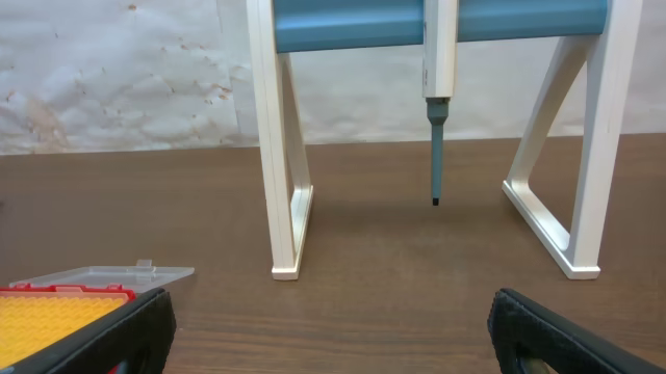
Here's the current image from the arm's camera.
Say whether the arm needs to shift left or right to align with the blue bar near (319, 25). It's left for the blue bar near (319, 25).
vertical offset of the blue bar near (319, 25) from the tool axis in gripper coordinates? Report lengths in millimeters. It's 60 mm up.
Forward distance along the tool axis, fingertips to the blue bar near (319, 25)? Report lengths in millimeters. Still 235 mm.
